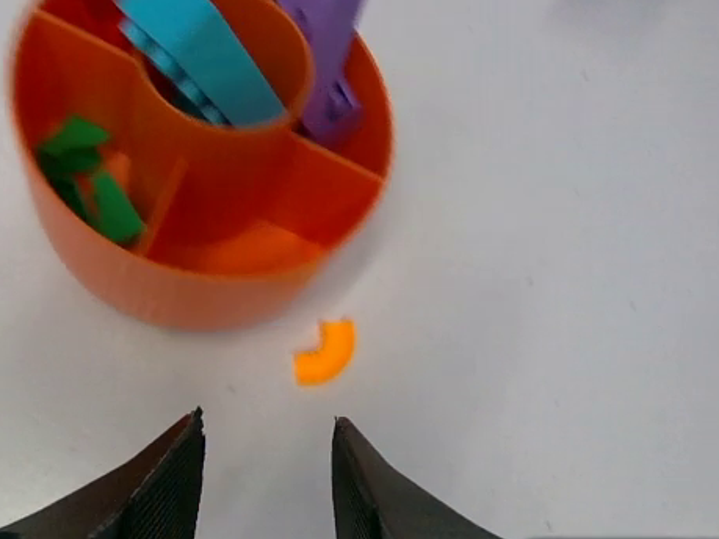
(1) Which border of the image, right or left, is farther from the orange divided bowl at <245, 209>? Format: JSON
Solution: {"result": "right"}
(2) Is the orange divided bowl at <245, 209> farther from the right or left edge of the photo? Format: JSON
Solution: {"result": "right"}
